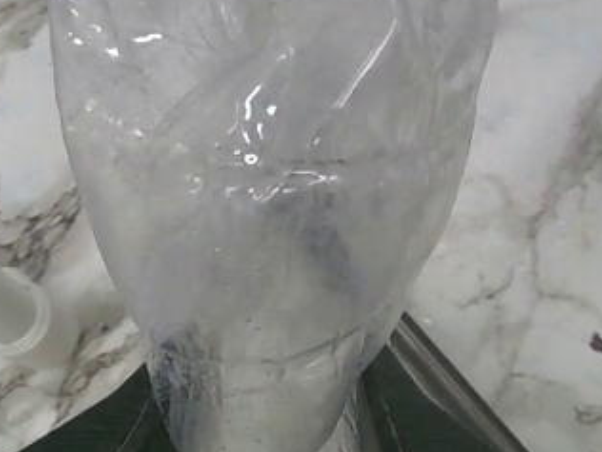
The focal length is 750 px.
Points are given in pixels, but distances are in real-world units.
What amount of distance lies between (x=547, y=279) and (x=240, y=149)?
0.28 metres

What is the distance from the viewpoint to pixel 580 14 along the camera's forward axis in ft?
1.32

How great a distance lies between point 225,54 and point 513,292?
274 mm

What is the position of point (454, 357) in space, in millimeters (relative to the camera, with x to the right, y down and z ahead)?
(71, 61, 342)

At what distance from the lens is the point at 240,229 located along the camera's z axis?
0.11 metres

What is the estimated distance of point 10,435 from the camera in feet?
1.14

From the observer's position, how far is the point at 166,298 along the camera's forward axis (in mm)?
114

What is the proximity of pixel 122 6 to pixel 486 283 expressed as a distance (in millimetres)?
280

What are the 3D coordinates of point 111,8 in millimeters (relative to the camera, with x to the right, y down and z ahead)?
(-26, -30, 103)

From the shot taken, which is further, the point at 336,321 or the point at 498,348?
the point at 498,348

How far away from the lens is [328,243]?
0.11 m

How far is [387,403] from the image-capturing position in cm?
10.3

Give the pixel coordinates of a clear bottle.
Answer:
(269, 132)

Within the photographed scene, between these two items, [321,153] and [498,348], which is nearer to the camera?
[321,153]

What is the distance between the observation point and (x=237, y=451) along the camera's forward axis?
0.12 metres

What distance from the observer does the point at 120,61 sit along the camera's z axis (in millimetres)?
104

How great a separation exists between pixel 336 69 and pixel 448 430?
5.2 cm

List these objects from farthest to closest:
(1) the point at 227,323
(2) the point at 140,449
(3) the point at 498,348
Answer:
(3) the point at 498,348, (1) the point at 227,323, (2) the point at 140,449
